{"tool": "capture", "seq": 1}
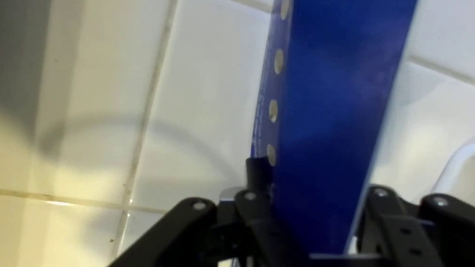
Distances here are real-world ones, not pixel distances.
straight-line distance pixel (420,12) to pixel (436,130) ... 7.3 cm
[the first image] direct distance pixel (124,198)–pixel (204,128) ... 5.4 cm
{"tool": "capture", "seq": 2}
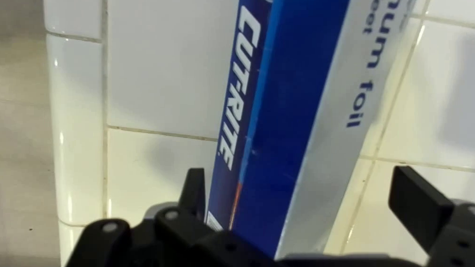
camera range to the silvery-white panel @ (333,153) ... 15.7 cm
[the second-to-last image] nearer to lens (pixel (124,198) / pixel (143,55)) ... Pixel (143,55)
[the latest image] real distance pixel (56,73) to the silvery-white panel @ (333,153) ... 19.7 cm
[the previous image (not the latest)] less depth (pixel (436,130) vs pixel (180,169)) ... Pixel (180,169)
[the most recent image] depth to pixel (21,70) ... 113.3 cm
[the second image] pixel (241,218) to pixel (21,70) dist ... 121.0 cm
